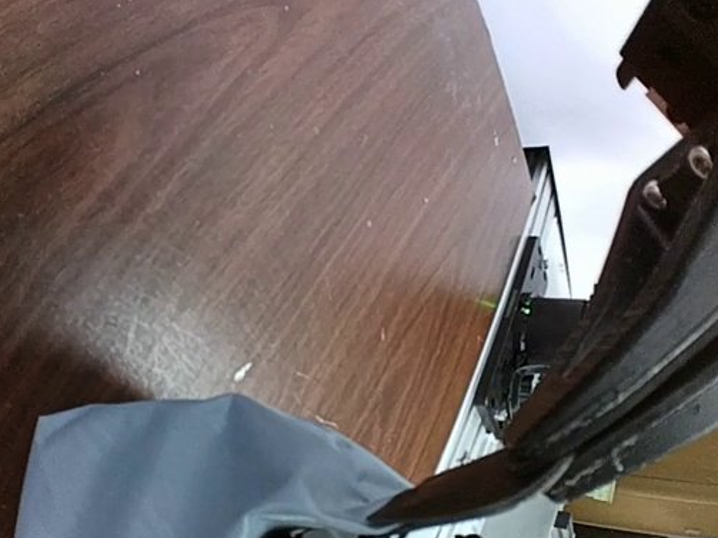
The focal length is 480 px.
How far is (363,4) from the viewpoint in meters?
0.23

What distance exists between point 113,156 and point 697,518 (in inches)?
122.58

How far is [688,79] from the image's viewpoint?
81 millimetres

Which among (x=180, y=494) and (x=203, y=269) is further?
(x=203, y=269)

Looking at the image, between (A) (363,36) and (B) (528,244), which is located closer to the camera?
(A) (363,36)

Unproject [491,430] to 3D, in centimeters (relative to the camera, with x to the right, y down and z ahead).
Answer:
(11.0, 13.2, 37.1)

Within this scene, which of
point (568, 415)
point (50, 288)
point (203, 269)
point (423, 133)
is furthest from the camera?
point (423, 133)

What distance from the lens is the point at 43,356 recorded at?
0.11 m

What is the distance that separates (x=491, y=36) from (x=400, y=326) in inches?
12.92

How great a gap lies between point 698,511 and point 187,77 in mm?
3006

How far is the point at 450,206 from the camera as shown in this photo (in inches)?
12.35

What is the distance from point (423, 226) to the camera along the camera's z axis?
0.28 meters

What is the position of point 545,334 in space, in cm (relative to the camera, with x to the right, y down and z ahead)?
(15.9, 5.4, 38.4)

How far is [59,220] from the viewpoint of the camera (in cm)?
11.5

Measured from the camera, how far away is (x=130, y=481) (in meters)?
0.09

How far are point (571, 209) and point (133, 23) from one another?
548mm

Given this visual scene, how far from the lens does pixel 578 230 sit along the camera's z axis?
0.58 m

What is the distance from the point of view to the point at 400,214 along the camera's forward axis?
0.26 m

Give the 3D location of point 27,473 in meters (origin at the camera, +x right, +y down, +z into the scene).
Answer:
(-0.091, 0.053, 0.101)

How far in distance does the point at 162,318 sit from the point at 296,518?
8.8 centimetres

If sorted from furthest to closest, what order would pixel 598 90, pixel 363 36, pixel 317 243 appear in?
pixel 598 90 > pixel 363 36 > pixel 317 243

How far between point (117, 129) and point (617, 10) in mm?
422

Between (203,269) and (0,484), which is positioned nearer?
(0,484)
